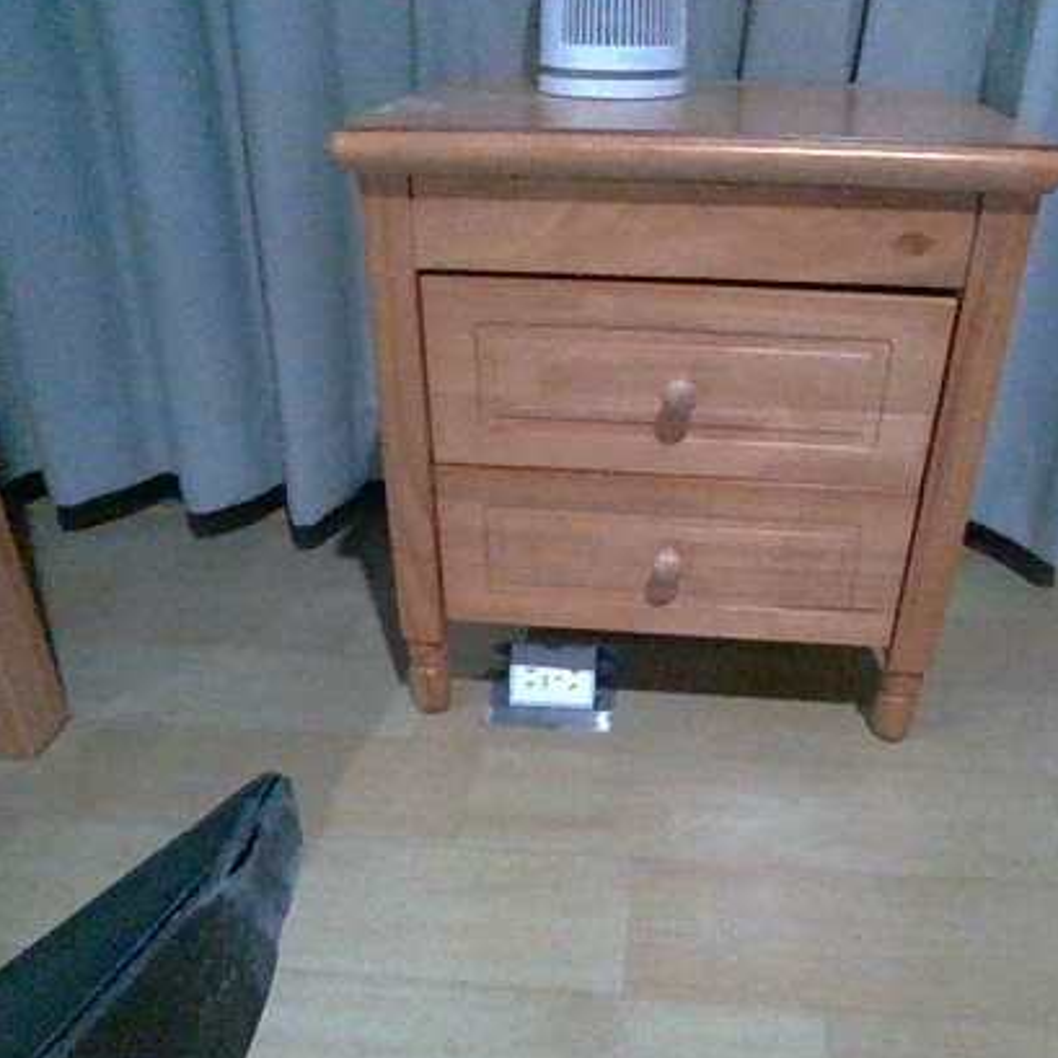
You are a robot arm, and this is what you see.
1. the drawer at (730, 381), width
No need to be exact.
0.14 m
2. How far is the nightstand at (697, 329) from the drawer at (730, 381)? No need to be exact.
0.04 m
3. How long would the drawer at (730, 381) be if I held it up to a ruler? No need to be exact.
0.36 m
